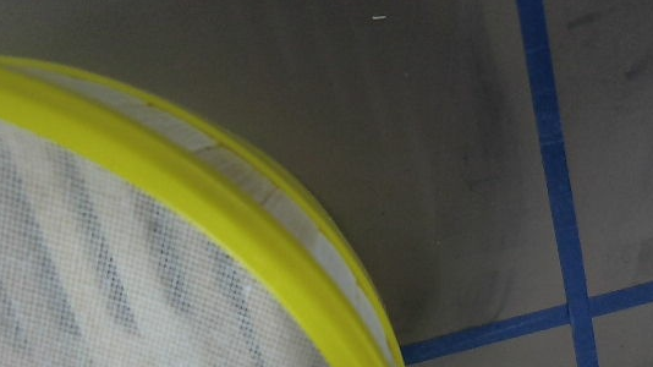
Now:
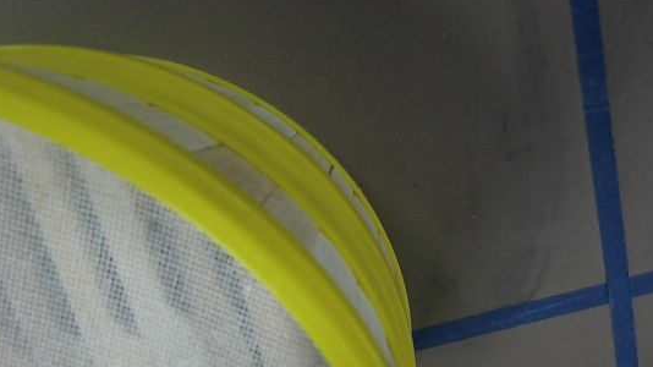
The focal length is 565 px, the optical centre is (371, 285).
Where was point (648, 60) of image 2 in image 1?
[598, 96]
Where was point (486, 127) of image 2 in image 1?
[448, 160]
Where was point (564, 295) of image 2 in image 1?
[527, 316]
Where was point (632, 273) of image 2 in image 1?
[591, 294]
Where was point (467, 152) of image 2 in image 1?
[431, 182]
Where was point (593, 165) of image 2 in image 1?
[550, 194]
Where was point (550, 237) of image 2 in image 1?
[512, 261]
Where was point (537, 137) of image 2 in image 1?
[496, 168]
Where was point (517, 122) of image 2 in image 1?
[478, 155]
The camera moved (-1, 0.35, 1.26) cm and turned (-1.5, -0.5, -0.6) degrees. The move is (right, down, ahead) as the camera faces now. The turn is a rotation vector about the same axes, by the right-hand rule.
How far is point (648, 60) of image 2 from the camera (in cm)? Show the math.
Match in image 1: (598, 96)
Lens distortion: small
Without the rotation = (598, 96) rotated by (1.5, 0.5, 0.6) degrees = (608, 81)
Shift in x = 608 - 648 = -40 px
Pixels from centre = 608 - 371 = 237 px
Depth = (focal length * move right - pixels from centre * move ahead) / shift = (565 * (-1) - 237 * 1.26) / (-40) = (-565 - 298.62) / (-40) = -863.62 / (-40) = 21.6 cm
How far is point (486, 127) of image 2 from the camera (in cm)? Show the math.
Match in image 1: (448, 160)
Lens distortion: small
Without the rotation = (448, 160) rotated by (1.5, 0.5, 0.6) degrees = (455, 145)
Shift in x = 455 - 486 = -31 px
Pixels from centre = 455 - 371 = 84 px
Depth = (focal length * move right - pixels from centre * move ahead) / shift = (565 * (-1) - 84 * 1.26) / (-31) = (-565 - 105.84) / (-31) = -670.84 / (-31) = 21.6 cm
